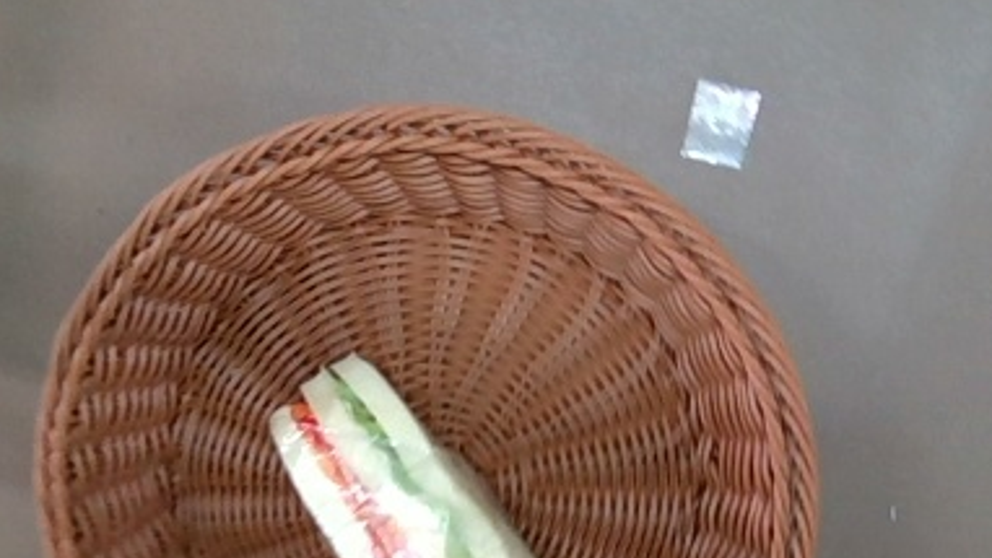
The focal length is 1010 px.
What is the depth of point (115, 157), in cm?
41.1
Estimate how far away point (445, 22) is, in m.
0.394
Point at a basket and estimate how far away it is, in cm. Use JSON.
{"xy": [180, 325], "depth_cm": 39.8}
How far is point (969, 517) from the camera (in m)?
0.423
